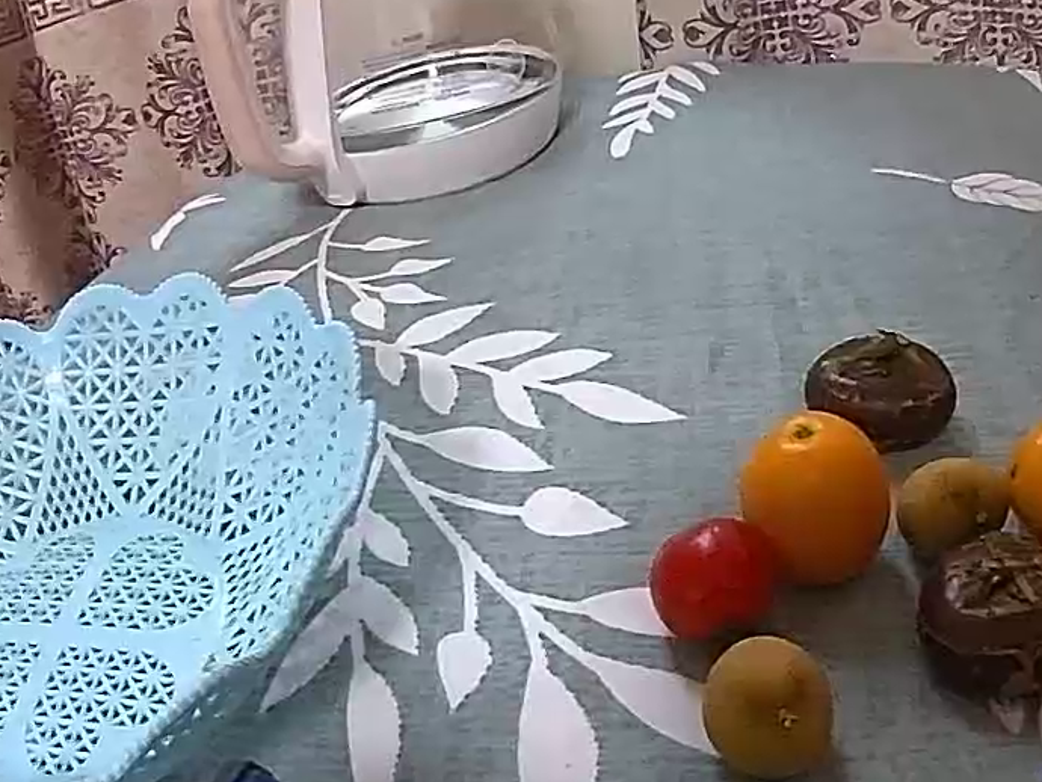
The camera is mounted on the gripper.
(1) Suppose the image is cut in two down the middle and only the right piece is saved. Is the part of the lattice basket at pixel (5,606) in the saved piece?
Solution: no
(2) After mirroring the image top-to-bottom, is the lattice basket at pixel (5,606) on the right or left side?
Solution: left
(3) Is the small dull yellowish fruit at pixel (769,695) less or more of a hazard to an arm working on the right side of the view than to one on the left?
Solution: more
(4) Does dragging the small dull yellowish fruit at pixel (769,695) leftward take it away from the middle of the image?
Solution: no
